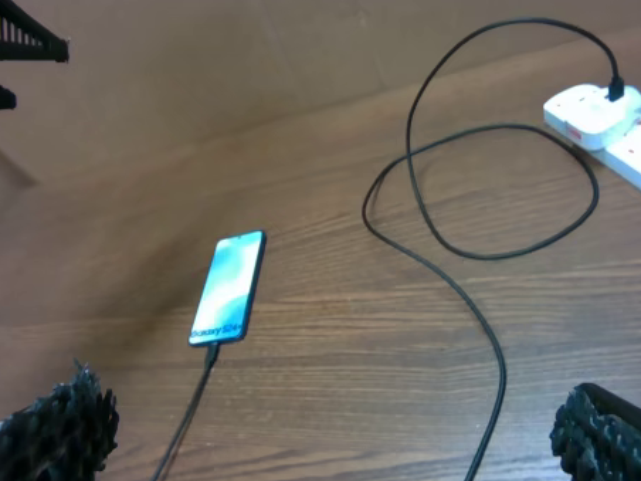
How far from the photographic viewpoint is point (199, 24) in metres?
0.70

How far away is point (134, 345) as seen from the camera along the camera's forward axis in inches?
23.35

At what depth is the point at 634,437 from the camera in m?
0.07

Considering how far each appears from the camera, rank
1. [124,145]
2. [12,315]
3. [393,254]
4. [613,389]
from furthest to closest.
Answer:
[124,145] > [12,315] > [393,254] > [613,389]

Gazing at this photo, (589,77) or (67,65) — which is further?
(67,65)

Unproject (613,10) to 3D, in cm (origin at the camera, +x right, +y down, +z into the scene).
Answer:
(38.2, -30.0, 57.2)

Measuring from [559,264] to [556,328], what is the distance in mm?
66

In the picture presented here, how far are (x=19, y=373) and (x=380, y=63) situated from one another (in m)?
0.68

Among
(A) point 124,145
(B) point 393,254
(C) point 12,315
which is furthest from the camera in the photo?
(A) point 124,145

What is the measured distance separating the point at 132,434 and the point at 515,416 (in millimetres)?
391

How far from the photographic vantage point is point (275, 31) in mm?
685

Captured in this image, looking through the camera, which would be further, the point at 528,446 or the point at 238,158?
the point at 238,158

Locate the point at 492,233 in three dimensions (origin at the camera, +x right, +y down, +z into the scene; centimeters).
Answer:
(17.9, -0.7, 46.7)

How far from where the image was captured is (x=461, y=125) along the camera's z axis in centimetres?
59.3

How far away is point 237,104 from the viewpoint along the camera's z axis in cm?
79.8

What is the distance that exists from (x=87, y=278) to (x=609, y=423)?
779 mm

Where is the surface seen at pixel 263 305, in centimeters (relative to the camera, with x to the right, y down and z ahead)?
(-6.6, 7.6, 54.1)

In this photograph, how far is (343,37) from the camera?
673 mm

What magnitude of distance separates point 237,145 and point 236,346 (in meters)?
0.41

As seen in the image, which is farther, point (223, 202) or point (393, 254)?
point (223, 202)

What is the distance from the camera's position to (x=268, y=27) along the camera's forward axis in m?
0.68

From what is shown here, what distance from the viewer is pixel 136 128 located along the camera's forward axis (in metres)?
0.88

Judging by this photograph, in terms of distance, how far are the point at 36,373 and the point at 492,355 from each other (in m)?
0.59
